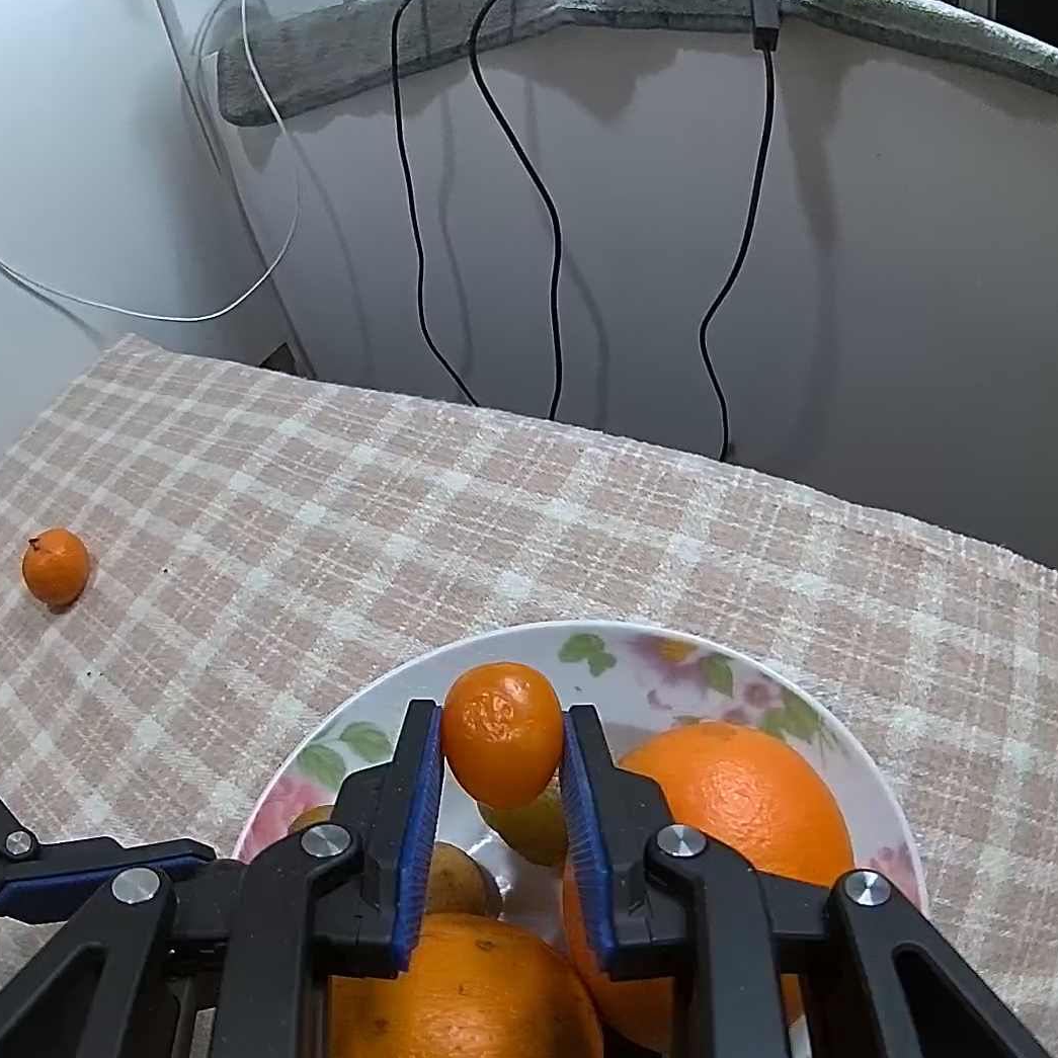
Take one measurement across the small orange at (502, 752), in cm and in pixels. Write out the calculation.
Physical span: about 2.8 cm
Endpoints: (502, 662), (502, 807)
Span in pixels = 807 - 662 = 145 px
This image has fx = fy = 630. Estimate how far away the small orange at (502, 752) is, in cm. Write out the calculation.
Distance = focal length * physical span / span in pixels = 630 * 2.8 / 145 = 12.2 cm
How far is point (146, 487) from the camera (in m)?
0.295
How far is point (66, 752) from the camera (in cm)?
20.8
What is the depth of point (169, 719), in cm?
21.2
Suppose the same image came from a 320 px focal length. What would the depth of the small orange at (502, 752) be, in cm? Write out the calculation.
Distance = focal length * physical span / span in pixels = 320 * 2.8 / 145 = 6.2 cm
